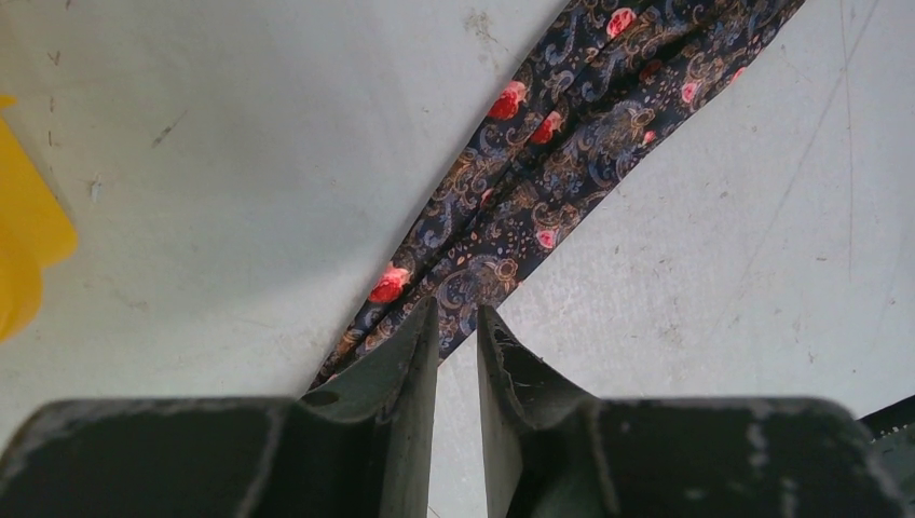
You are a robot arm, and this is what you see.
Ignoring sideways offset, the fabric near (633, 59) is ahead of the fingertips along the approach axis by 10.2cm.
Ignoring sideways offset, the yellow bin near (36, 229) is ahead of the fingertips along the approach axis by 2.3cm.
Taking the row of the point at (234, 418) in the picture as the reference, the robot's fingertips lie above it.
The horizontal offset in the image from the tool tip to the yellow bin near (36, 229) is 13.8cm left.
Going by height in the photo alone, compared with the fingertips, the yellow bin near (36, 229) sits higher.
